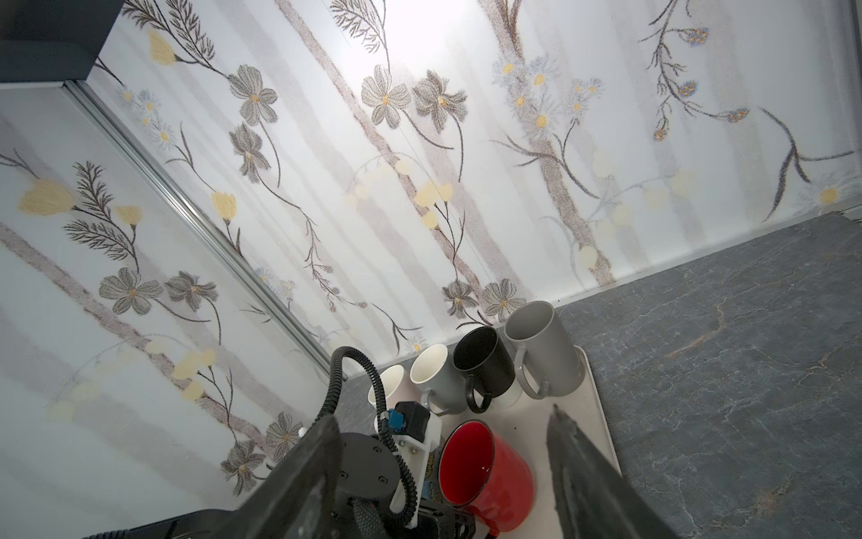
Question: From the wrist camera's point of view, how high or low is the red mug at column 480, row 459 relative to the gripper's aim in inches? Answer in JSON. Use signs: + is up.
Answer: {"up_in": -12.0}

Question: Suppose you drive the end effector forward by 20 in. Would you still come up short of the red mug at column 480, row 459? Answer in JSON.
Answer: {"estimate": false}

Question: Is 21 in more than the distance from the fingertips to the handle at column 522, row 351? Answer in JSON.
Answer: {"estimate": true}

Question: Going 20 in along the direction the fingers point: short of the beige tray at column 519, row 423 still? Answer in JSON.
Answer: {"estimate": false}

